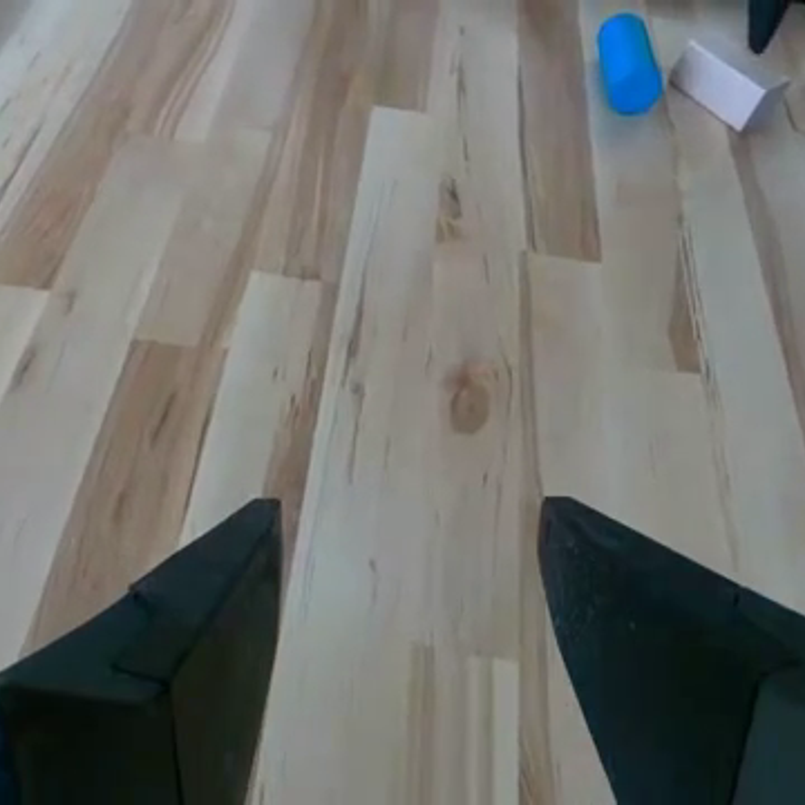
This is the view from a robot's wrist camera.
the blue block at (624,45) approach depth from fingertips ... 0.40 meters
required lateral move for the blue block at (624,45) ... right
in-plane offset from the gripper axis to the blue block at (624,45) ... 0.16 meters right; 0.11 meters up
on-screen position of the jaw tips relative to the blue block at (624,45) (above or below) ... below
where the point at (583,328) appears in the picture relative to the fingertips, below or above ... above
